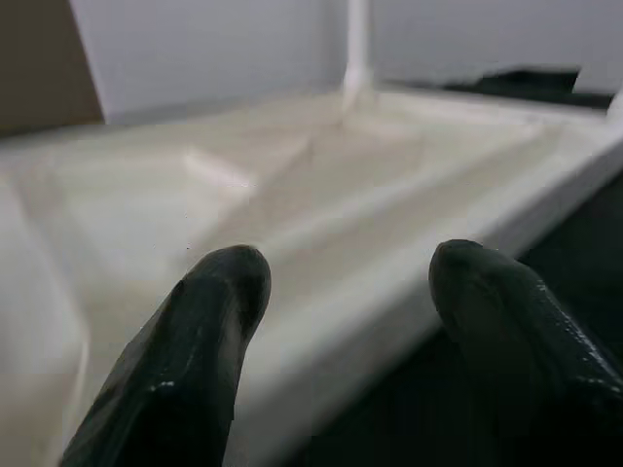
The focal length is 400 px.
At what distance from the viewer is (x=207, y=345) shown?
62 mm

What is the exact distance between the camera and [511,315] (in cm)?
6.7

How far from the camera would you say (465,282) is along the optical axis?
0.083 metres

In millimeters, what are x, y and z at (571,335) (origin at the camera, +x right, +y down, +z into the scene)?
(39, 16, 61)

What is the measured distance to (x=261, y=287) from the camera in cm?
9.3

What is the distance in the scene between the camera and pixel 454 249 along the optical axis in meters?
0.095

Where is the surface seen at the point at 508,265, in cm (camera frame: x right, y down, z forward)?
(3.8, 0.7, 7.8)

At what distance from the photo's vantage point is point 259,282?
3.59 inches

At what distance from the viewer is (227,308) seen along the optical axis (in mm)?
69

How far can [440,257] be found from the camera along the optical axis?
9.9 centimetres

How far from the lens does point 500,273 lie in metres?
0.075
